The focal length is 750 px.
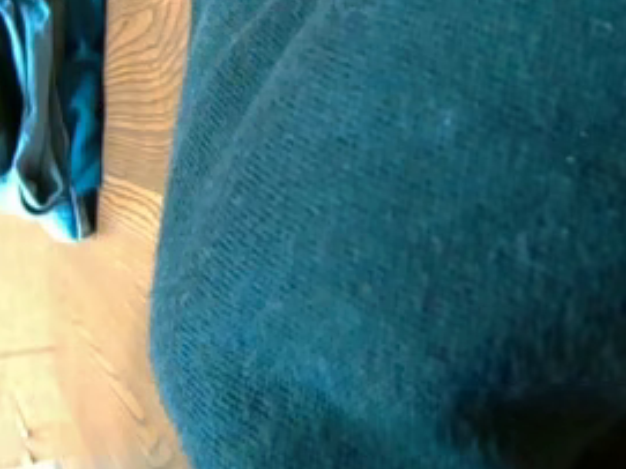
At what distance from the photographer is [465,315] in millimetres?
67

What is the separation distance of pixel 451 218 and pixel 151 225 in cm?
46.3

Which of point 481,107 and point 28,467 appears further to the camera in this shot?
point 28,467

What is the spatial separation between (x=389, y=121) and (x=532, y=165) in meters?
0.014

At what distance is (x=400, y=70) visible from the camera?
0.071 metres

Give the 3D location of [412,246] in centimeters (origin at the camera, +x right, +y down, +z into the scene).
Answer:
(0.9, 0.1, 6.9)

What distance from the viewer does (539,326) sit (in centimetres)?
6.6

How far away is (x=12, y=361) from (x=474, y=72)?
3.365ft

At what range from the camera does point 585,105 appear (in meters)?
0.066

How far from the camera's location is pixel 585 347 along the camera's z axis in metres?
0.067

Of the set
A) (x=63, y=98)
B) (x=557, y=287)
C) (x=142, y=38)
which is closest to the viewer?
(x=557, y=287)

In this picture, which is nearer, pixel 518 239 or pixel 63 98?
pixel 518 239

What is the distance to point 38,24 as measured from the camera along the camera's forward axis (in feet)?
1.961

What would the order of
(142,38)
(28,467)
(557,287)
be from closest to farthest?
(557,287)
(142,38)
(28,467)

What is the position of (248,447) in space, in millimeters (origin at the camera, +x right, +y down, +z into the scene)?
(-6, 20, 71)

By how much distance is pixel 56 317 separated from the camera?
91.3 cm

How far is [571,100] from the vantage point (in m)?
0.066

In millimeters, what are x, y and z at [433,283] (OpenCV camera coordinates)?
(11, 4, 68)

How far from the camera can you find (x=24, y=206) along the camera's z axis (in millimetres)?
659

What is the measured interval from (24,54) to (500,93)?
0.605m

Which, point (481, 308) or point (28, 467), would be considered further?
point (28, 467)

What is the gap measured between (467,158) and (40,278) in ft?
3.241
